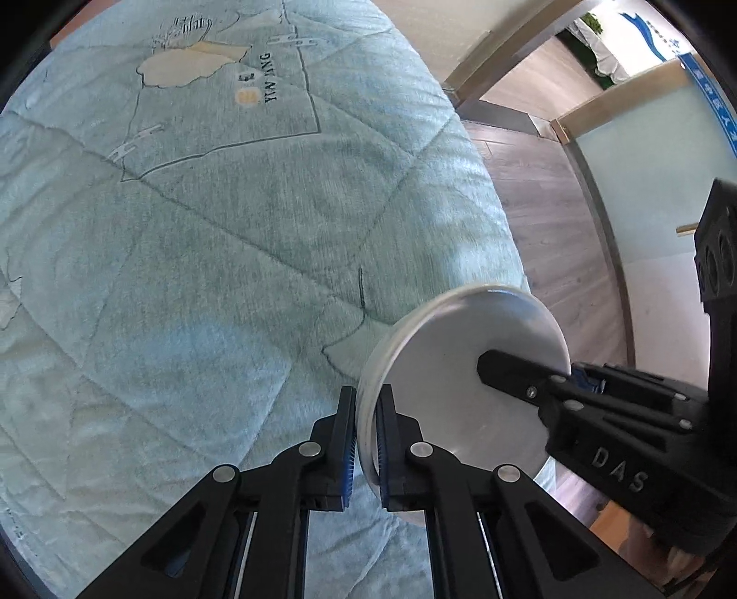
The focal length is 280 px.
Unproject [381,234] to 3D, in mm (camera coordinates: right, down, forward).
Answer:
(6, -37, 121)

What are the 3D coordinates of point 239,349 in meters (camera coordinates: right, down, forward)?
(-0.054, 0.013, 0.109)

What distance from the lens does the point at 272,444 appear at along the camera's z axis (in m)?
0.121

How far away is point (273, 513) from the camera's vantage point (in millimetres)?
50

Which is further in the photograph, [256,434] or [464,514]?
[256,434]

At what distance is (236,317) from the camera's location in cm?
10.4

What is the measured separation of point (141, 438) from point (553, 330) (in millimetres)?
207

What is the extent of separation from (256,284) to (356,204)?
55 millimetres

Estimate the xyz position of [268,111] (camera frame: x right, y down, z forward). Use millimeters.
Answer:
(-48, -102, 105)

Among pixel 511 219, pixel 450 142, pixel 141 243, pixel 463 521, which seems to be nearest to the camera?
pixel 463 521

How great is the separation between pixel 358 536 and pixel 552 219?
1.157 meters

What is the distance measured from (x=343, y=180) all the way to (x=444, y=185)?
2.14 inches

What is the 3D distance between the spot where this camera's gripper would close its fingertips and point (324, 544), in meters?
0.117

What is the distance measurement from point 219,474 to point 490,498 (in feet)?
0.240

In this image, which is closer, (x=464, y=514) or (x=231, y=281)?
(x=464, y=514)

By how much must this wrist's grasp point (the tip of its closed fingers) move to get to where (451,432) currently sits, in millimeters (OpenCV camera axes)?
(46, 27, 10)

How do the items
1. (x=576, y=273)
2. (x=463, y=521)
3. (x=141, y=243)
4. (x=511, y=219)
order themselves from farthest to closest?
(x=576, y=273), (x=511, y=219), (x=141, y=243), (x=463, y=521)

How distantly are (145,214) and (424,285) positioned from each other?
5.11 inches

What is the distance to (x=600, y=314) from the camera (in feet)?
3.280

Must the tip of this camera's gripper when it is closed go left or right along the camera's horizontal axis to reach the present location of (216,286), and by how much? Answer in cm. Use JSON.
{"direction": "left", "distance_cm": 5.9}

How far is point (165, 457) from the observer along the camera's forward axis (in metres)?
0.103

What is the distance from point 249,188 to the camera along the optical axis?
0.103m

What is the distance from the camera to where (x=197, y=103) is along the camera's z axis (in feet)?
0.304

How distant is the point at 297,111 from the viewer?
0.361 ft

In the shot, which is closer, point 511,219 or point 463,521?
point 463,521

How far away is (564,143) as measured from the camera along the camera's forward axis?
1.007 metres

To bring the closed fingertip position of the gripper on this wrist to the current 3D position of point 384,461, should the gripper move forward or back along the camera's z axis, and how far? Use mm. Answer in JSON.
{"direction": "back", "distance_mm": 56}
